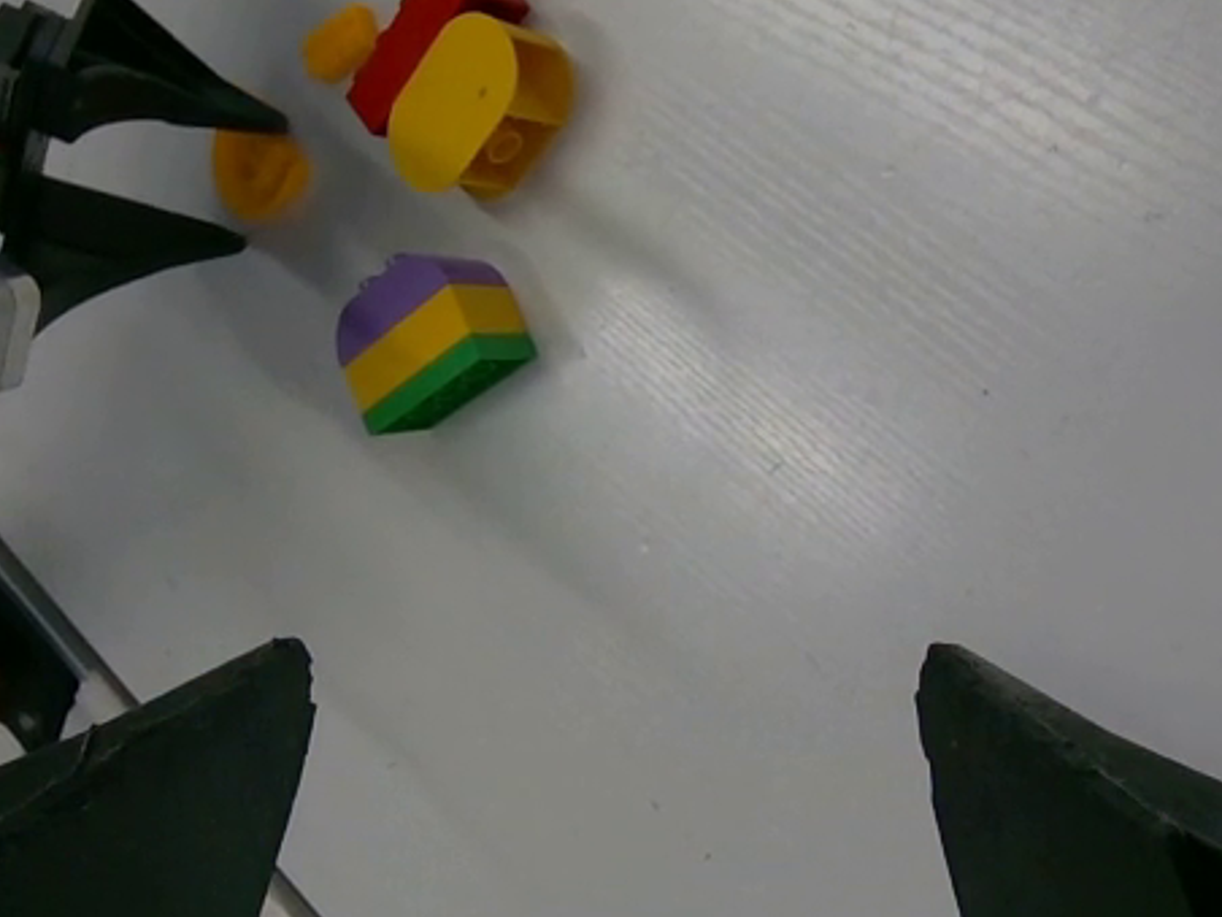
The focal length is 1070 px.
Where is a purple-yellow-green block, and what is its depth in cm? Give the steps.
Pixel: (431, 328)
Endpoints: (346, 374), (508, 293)
Size in pixels = √((508 − 346)² + (374 − 293)²) = 181 px
Real size ≈ 6.9 cm
Depth = focal length × real size ÷ size in pixels = 1070 × 6.9 ÷ 181 = 40.8 cm
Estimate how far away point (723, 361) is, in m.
0.347
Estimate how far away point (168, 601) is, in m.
0.540
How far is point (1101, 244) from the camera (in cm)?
28.1
